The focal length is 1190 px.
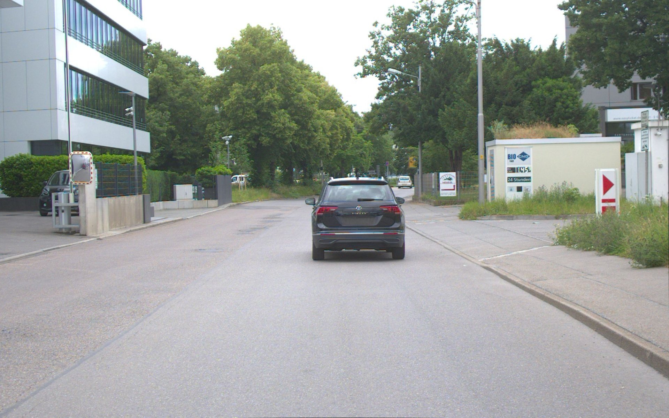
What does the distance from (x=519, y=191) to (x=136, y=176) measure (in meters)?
14.0

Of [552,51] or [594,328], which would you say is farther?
[552,51]

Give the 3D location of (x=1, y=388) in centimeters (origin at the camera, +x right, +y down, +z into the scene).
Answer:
(-250, 138, 901)

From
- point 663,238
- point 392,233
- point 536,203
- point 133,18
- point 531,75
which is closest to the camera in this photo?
point 663,238

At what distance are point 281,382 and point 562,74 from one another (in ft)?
186

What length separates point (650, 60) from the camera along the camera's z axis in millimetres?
50097

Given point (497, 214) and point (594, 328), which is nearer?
point (594, 328)

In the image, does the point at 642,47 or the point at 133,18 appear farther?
the point at 133,18

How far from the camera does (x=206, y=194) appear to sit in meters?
72.1

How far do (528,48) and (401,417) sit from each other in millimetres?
59172

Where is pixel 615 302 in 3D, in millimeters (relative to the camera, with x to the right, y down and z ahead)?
(3151, 1078, 13263)

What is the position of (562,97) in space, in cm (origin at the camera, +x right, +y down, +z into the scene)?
(1197, -552, 6192)

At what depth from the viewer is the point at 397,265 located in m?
21.5

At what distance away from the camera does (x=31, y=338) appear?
1211 centimetres

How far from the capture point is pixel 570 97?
62.0m

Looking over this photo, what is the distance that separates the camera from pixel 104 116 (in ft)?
199

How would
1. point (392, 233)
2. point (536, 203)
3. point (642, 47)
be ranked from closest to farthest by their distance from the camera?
point (392, 233), point (536, 203), point (642, 47)

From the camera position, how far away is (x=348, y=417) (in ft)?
25.5

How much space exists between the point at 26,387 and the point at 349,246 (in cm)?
1338

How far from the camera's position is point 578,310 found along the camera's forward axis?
13.0 meters

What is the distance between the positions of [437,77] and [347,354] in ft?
212

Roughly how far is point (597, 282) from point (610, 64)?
36.2 m

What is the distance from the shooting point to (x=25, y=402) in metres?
8.48
